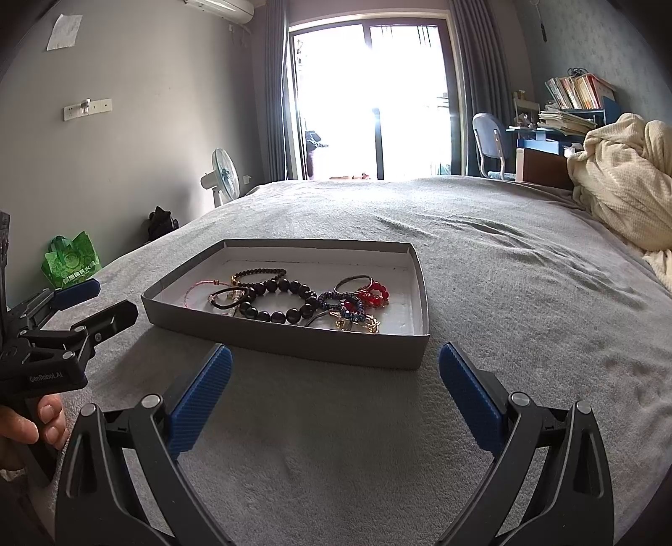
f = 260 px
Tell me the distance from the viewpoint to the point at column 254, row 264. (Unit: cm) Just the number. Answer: 38.4
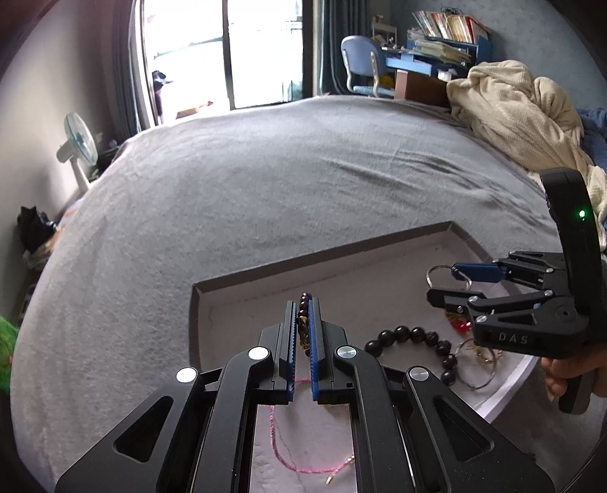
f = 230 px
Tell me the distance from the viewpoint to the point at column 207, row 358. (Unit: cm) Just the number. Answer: 15.0
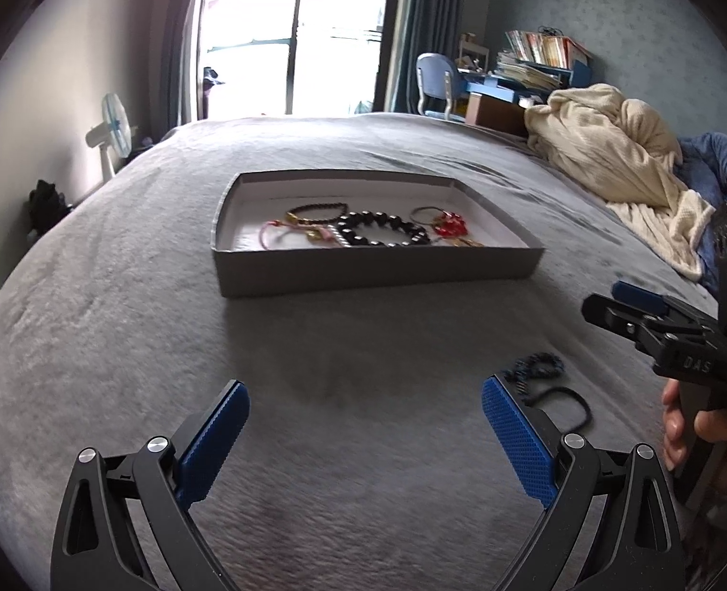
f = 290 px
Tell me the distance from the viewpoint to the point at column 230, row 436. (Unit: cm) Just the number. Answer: 8.5
